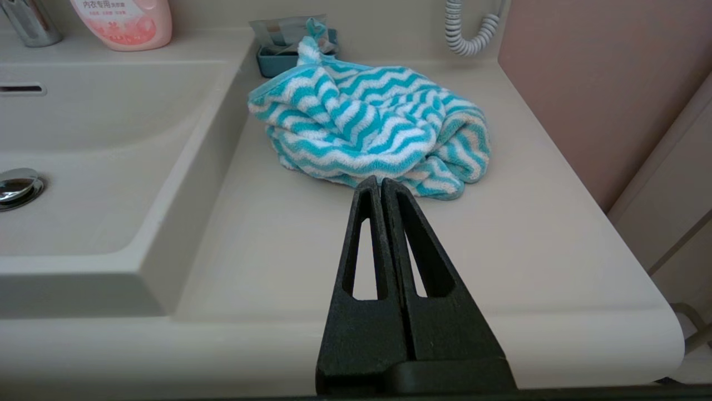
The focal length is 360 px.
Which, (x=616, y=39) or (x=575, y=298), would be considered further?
(x=616, y=39)

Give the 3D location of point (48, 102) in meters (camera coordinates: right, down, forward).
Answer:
(-0.409, -0.134, 0.466)

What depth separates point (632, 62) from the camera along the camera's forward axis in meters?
0.56

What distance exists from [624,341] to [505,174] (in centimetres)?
18.0

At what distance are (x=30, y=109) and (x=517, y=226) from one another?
620 millimetres

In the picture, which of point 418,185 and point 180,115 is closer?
point 418,185

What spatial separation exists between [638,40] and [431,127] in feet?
1.49

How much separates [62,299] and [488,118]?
0.46 meters

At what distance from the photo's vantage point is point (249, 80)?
0.46m

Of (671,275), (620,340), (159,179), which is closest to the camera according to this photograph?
(620,340)

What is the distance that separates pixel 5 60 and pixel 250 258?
1.462 ft

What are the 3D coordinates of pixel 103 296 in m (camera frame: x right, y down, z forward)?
(-0.194, 0.070, 0.269)

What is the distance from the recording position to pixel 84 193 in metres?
0.43

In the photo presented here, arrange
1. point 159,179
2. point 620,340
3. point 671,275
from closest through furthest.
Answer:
point 620,340 < point 159,179 < point 671,275

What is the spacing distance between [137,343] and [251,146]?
23.2cm

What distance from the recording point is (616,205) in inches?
28.83

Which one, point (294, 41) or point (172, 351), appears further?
point (294, 41)

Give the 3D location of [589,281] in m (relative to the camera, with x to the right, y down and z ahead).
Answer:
(0.186, 0.062, 0.283)

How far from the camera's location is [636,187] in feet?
2.23

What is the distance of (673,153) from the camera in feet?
1.96

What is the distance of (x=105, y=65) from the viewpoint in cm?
44.3

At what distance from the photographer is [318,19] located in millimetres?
491

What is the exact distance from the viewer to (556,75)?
571mm
